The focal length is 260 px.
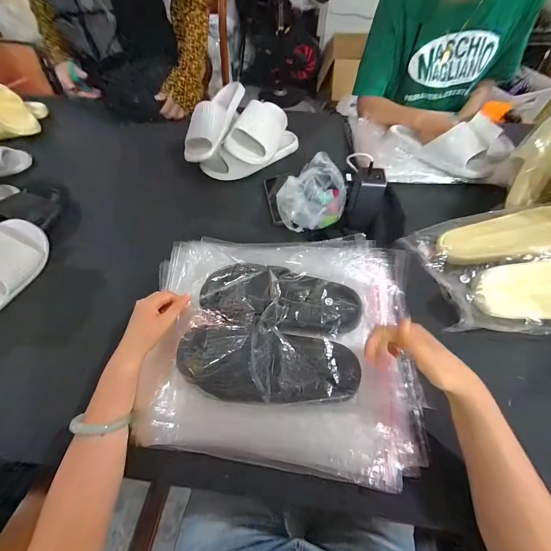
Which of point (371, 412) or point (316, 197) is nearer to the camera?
point (371, 412)

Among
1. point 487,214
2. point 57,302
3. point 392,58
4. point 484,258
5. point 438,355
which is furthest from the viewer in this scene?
point 392,58

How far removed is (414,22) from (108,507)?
1202mm

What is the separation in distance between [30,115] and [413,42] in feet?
3.940

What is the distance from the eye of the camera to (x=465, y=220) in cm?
52.7

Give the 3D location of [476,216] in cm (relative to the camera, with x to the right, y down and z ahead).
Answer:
(41.5, -12.1, 52.7)

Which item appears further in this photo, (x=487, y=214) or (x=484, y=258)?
(x=487, y=214)

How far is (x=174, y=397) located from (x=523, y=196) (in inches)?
29.53

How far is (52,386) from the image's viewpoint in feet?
2.253

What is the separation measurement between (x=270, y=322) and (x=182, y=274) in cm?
20.8

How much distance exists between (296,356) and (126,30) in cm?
103.2

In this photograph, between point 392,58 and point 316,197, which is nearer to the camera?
point 316,197

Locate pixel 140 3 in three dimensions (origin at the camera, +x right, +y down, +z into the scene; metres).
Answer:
(-0.395, -0.796, 0.746)

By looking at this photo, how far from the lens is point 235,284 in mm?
398

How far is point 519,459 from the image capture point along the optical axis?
279mm

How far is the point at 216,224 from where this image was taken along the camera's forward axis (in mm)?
711

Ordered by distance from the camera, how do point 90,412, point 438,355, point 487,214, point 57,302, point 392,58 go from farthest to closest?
point 392,58
point 57,302
point 487,214
point 90,412
point 438,355

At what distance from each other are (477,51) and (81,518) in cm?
128.3

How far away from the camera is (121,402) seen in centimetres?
34.8

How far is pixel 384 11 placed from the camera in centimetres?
72.0

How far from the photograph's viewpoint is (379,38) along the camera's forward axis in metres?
0.757

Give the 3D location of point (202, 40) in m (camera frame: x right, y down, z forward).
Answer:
(-0.227, -0.733, 0.796)

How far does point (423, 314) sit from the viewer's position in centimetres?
45.8
